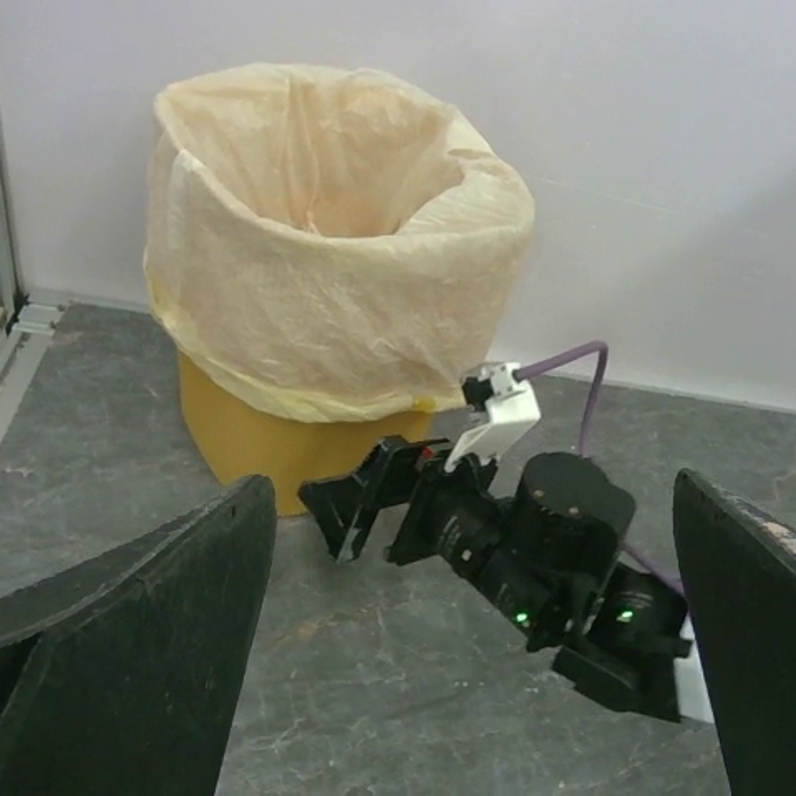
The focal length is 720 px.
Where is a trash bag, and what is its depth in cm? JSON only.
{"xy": [339, 211], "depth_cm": 68.2}
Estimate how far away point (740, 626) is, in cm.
11.0
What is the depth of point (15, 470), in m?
0.595
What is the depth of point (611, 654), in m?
0.419
